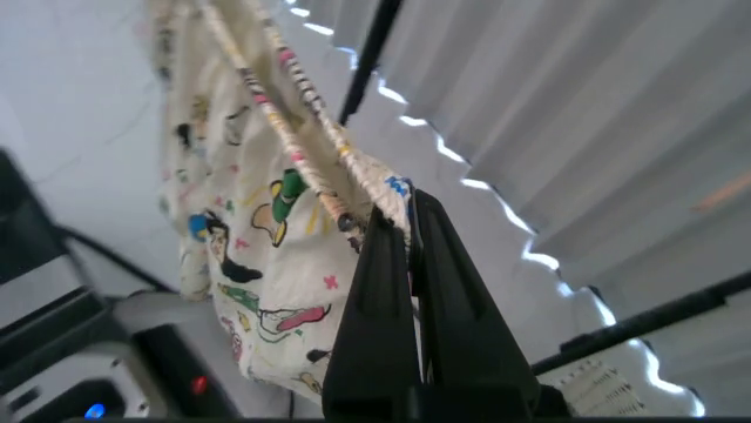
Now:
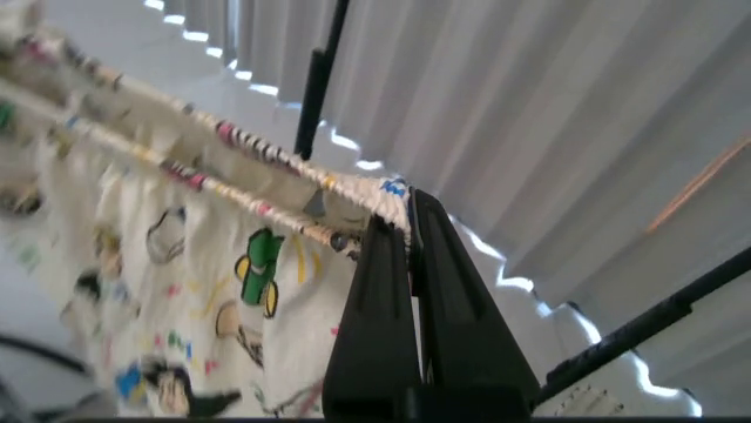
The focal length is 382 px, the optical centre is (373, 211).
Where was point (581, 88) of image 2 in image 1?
[650, 68]
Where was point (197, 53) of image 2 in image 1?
out of view
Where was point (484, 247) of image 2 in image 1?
[515, 219]
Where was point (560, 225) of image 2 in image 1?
[598, 208]
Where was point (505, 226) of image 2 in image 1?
[539, 202]
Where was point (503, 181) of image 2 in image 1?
[547, 156]
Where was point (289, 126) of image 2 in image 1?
[337, 72]
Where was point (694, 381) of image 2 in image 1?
[702, 381]
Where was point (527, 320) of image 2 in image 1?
[546, 297]
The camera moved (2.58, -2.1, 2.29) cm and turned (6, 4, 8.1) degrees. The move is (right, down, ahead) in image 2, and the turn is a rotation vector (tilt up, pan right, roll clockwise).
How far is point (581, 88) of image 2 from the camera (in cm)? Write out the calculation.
Match in image 1: (650, 68)
Lens distortion: small
Without the rotation = (650, 68) rotated by (-6, -4, -8.1) degrees = (584, 85)
Disparity in x = 584 - 581 = 3 px, too small to triangulate
Depth: about 111.4 cm
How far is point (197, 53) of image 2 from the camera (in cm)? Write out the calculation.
Match in image 1: out of view, so can't triangulate
Depth: about 197.5 cm
